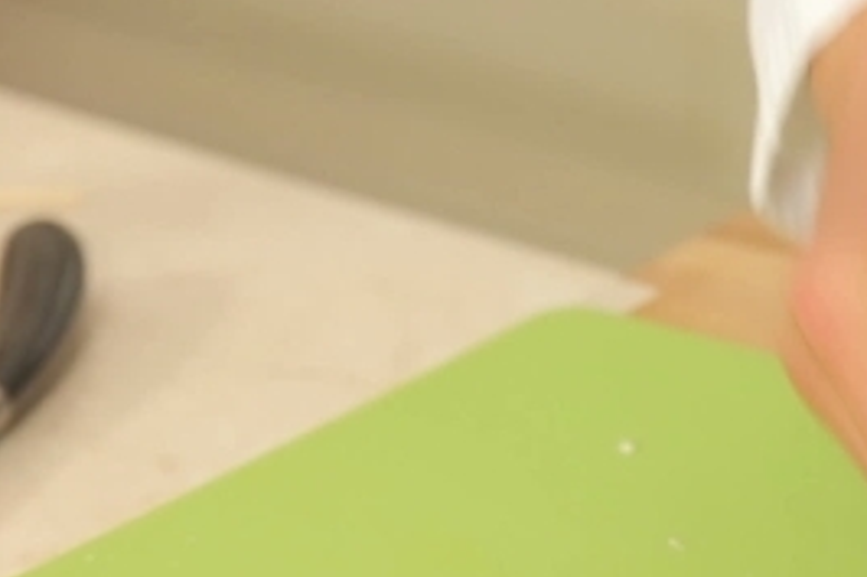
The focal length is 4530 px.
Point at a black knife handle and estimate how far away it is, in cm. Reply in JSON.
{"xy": [30, 317], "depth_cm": 147.3}
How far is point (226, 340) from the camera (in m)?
1.519
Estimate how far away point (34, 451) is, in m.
1.425
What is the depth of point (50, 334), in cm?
147.2
